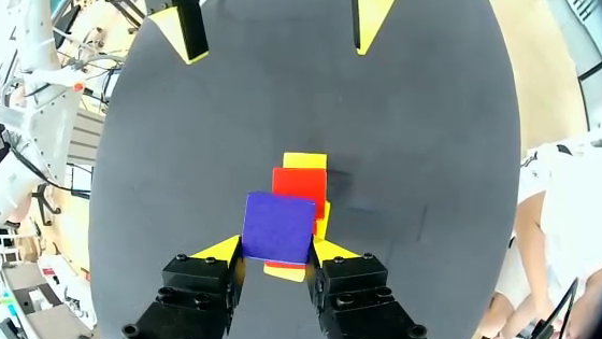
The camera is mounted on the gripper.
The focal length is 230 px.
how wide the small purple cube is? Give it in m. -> Approx. 0.029 meters
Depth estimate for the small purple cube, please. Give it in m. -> Approx. 0.092 meters
